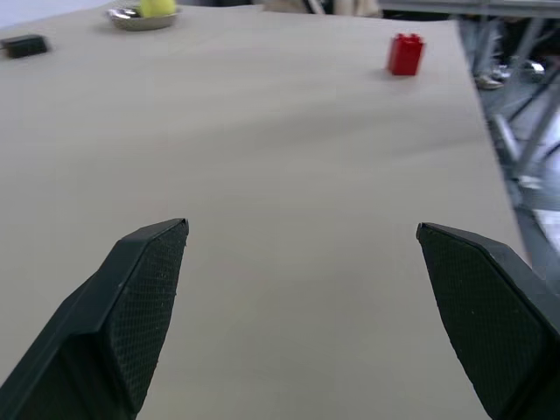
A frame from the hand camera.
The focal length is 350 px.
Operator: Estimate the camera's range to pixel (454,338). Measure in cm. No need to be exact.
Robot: 8 cm
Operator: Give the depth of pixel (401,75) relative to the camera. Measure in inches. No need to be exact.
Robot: 17 in
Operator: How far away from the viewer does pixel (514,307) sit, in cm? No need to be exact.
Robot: 6 cm
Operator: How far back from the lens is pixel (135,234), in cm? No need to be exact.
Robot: 8 cm
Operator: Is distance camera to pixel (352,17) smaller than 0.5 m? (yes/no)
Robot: no
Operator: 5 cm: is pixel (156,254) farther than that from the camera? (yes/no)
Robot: yes
